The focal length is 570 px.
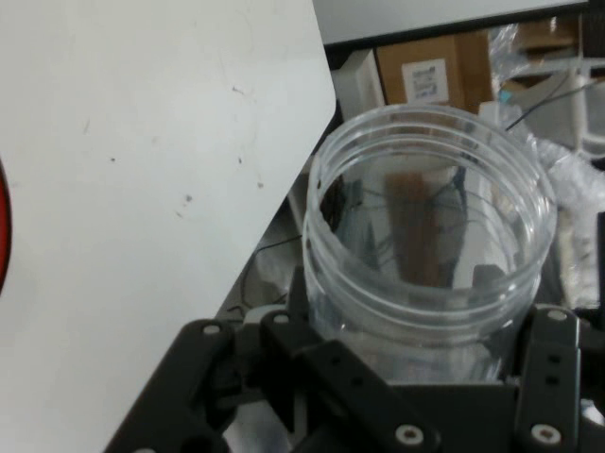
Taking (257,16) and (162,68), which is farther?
(257,16)

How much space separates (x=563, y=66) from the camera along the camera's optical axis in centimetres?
215.5

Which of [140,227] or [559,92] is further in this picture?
[559,92]

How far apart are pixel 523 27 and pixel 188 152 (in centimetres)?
130.4

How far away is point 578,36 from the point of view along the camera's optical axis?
1.56m

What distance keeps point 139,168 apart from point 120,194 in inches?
1.19

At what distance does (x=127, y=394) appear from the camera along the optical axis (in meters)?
0.42

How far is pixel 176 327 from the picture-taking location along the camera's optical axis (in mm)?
470

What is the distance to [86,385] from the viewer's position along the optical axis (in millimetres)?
383

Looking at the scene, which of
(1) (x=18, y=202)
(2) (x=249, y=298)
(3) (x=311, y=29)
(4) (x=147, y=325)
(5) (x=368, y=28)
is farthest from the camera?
(2) (x=249, y=298)

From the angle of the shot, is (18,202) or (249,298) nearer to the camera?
(18,202)

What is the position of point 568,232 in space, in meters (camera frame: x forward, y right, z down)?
(1.759, 0.808, 0.022)

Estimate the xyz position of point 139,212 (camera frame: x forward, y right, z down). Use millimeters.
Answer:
(436, -125, -10)

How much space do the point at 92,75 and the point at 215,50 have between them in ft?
0.55

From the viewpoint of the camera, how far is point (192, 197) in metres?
0.50

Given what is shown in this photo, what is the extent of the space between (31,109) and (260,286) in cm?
128.9

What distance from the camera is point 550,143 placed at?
1.88 metres

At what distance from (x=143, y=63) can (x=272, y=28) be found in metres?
0.24

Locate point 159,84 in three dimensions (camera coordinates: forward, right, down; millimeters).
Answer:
(464, -116, -114)

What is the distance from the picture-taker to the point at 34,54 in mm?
355

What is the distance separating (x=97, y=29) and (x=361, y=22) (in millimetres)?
624

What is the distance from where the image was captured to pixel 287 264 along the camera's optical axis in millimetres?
1669

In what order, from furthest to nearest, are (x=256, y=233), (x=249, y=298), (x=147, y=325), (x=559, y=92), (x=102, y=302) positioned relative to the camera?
(x=559, y=92) → (x=249, y=298) → (x=256, y=233) → (x=147, y=325) → (x=102, y=302)
